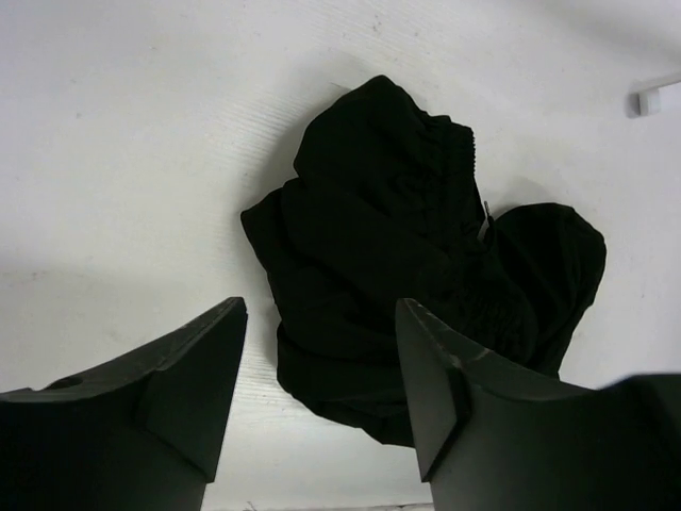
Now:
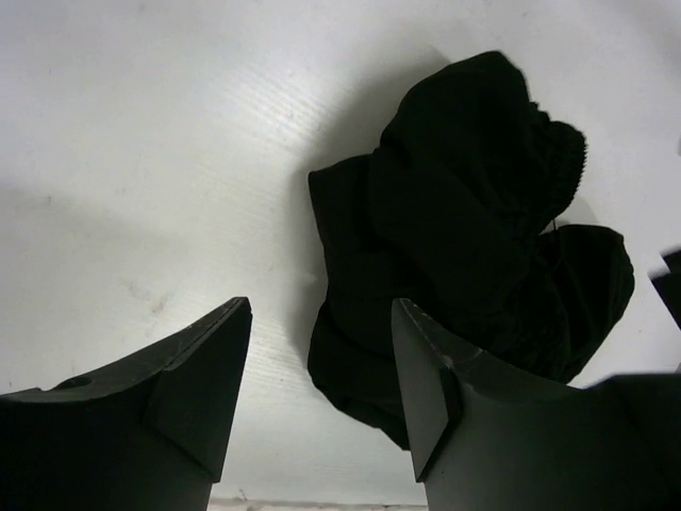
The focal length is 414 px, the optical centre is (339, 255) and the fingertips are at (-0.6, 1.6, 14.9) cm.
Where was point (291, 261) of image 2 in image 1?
[247, 289]
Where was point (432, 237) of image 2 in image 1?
[345, 247]
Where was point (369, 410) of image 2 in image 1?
[344, 411]
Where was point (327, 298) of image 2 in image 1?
[281, 316]
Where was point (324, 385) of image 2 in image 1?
[299, 394]
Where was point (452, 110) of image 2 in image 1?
[344, 135]
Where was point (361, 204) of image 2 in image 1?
[283, 231]
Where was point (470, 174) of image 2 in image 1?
[369, 186]
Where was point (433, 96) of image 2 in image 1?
[328, 127]
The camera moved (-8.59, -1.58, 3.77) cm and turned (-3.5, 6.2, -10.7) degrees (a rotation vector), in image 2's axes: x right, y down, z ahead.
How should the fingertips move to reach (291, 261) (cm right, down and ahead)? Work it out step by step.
Match in image 1: (247, 289)
Lens distortion: small
Corrected for the turn = (247, 289) rotated by (3.5, -6.2, 10.7) degrees = (197, 242)
Shift in x = 197 - 291 = -94 px
Pixels from centre = 197 - 339 = -142 px
Depth = (focal length * move right - pixels from centre * move ahead) / shift = (414 * (-8.59) - (-142) * 3.77) / (-94) = (-3556.26 - (-535.34)) / (-94) = -3020.92 / (-94) = 32.1 cm
Right of the camera = (x - centre x) * depth / focal length = (291 - 339) * 32.1 / 414 = -3.7 cm
Down from the camera = (y - centre y) * depth / focal length = (261 - 255) * 32.1 / 414 = 0.5 cm
Offset = (right, down, depth) - fingertips = (-3.7, 0.5, 32.1) - (-0.6, 1.6, 14.9) = (-3.1, -1.1, 17.2) cm
Would closing now pinch that exact spot? no
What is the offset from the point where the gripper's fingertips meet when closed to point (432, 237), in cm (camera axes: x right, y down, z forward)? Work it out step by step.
Match in image 1: (345, 247)
Lens distortion: small
Corrected for the turn = (345, 247) rotated by (3.5, -6.2, 10.7) degrees = (304, 219)
Shift in x = 304 - 432 = -128 px
Pixels from centre = 304 - 339 = -35 px
Depth = (focal length * move right - pixels from centre * move ahead) / shift = (414 * (-8.59) - (-35) * 3.77) / (-128) = (-3556.26 - (-131.95)) / (-128) = -3424.31 / (-128) = 26.8 cm
Right of the camera = (x - centre x) * depth / focal length = (432 - 339) * 26.8 / 414 = 6.0 cm
Down from the camera = (y - centre y) * depth / focal length = (237 - 255) * 26.8 / 414 = -1.2 cm
Offset = (right, down, depth) - fingertips = (6.0, -1.2, 26.8) - (-0.6, 1.6, 14.9) = (6.6, -2.8, 11.9) cm
Would closing now pinch that exact spot? no
